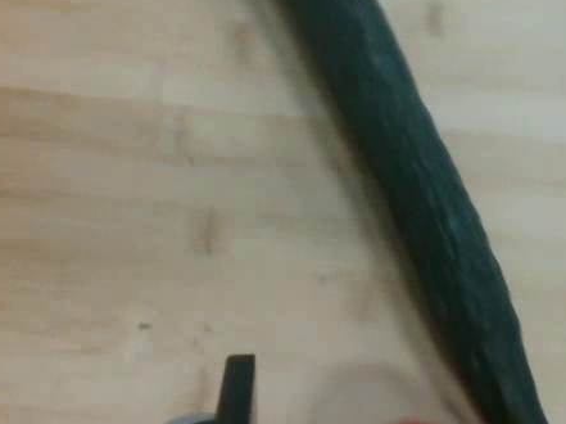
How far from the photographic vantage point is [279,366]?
0.338 metres

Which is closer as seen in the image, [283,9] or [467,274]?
[467,274]

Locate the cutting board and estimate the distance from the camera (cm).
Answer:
(144, 226), 35.1 cm

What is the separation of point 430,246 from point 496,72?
10.6 cm

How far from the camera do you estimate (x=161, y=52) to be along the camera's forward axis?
1.237 ft

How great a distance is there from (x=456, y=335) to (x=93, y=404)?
0.157 metres

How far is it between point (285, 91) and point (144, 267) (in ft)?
0.355

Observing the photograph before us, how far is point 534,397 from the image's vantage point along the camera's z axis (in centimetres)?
32.4

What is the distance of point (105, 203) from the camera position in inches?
13.91

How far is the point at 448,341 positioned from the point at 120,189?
0.162 m

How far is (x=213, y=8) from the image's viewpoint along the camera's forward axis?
0.386 metres

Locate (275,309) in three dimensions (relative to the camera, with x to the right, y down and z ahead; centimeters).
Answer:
(-0.3, 4.3, 34.5)

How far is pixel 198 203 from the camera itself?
356 mm

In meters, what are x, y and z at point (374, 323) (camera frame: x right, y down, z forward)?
(0.041, 0.050, 0.346)

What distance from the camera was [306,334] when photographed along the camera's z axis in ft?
1.124

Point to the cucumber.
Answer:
(425, 188)

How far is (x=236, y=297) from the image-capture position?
0.345m
